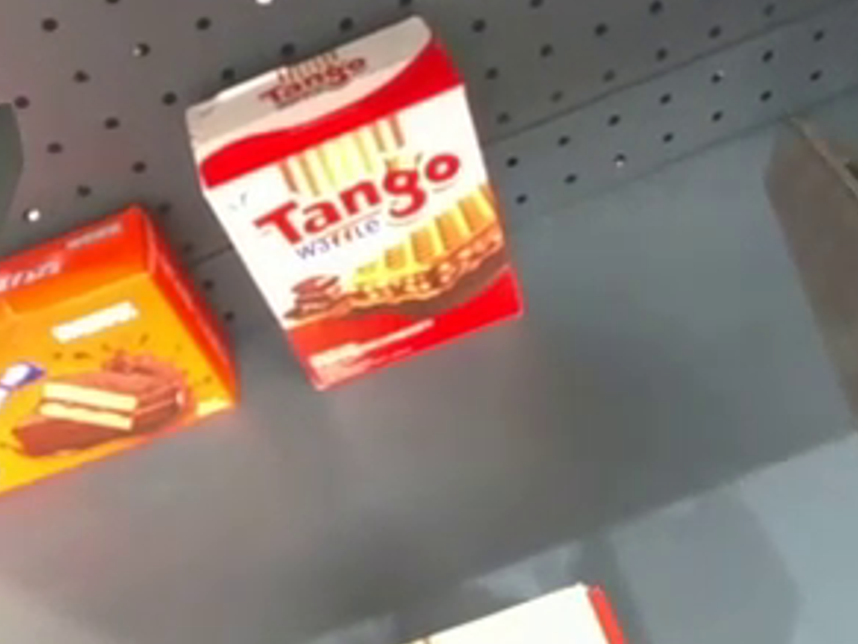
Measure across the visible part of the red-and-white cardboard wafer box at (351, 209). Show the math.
Real size ~ 8.7 cm
Opposite edges: (239, 254), (479, 159)
Apparent size = sqrt((479 - 239)**2 + (254 - 159)**2) = 258 px
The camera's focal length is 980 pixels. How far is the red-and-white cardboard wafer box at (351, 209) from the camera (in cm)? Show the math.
Depth = focal length * real size / apparent size = 980 * 8.7 / 258 = 33.0 cm
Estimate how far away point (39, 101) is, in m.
0.33
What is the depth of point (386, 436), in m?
0.38
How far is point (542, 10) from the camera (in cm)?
36.5
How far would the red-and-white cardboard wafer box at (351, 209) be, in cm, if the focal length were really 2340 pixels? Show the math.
Depth = focal length * real size / apparent size = 2340 * 8.7 / 258 = 78.9 cm
